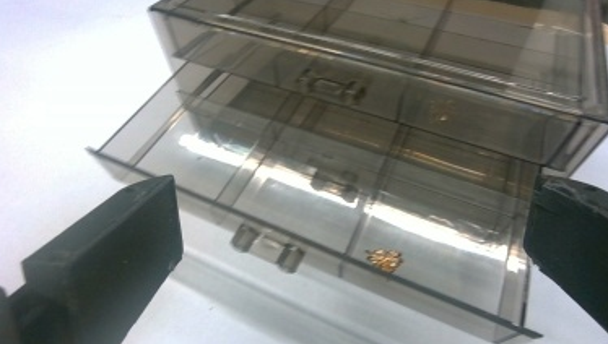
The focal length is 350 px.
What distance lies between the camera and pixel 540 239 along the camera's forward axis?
0.269 feet

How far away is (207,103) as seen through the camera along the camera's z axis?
0.858 feet

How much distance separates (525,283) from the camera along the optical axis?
13.9 cm

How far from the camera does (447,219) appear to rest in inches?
8.79

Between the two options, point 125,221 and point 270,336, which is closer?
point 125,221

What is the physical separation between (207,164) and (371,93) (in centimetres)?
14.2

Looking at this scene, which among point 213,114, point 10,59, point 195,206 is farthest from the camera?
point 10,59

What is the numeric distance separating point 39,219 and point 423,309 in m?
0.245

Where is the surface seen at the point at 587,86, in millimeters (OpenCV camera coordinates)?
(120, -36, 143)

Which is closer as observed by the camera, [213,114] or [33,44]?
[213,114]

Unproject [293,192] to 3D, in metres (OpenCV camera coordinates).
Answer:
(-0.007, 0.014, 0.244)

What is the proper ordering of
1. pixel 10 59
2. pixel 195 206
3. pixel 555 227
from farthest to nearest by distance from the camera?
pixel 10 59, pixel 195 206, pixel 555 227

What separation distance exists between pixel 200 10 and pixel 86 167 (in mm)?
152

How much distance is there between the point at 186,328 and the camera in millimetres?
192

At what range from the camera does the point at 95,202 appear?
0.247 meters

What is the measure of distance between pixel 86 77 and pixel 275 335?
304 mm

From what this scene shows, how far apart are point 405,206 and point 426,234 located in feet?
0.076

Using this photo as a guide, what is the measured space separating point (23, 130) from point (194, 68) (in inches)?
7.01

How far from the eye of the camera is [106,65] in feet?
1.162

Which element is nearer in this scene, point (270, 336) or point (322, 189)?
point (270, 336)

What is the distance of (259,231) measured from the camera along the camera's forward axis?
0.168 m

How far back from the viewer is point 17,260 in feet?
0.732

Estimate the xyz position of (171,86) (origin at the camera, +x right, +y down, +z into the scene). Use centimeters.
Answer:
(-8.5, -5.5, 22.9)
